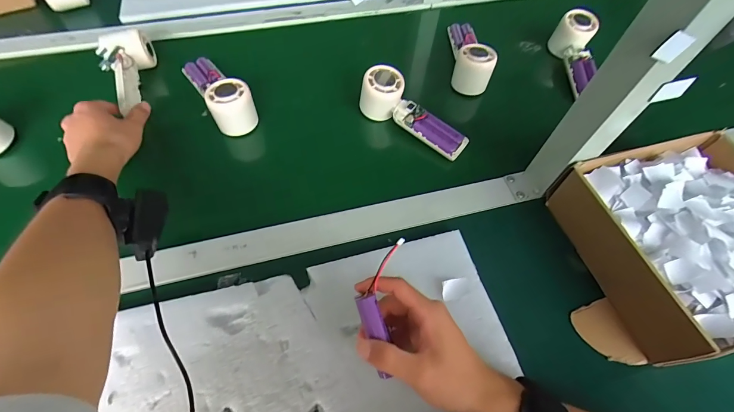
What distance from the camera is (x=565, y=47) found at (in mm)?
554

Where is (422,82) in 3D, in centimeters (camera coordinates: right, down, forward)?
(13.0, -29.2, 80.1)

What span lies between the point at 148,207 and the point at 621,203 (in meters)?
0.485

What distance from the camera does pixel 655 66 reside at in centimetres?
26.9

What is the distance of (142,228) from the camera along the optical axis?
0.324 m

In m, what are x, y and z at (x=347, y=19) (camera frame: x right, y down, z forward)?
(-0.035, -0.330, 0.601)

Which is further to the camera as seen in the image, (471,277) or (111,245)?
(471,277)

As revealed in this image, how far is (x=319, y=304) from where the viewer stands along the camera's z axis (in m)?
0.345

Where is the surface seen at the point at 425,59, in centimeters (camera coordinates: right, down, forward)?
(12.9, -32.4, 75.3)

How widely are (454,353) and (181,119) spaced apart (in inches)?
21.96

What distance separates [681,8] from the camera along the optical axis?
0.234 m

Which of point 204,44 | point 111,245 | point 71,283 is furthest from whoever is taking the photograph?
point 204,44

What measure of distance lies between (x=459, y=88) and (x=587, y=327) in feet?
1.187

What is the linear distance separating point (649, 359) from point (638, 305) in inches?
2.22

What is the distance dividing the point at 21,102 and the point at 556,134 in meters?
0.708

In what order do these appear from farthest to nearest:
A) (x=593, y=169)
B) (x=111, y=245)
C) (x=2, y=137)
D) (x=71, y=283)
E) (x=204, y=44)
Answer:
1. (x=204, y=44)
2. (x=2, y=137)
3. (x=593, y=169)
4. (x=111, y=245)
5. (x=71, y=283)

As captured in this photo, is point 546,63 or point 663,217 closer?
point 663,217

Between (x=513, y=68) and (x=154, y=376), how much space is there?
25.62 inches

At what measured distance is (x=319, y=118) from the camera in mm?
664

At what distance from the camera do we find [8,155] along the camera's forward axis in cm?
46.6

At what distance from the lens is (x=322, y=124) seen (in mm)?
665

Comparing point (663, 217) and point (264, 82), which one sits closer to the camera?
point (663, 217)

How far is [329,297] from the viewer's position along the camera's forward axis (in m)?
0.348
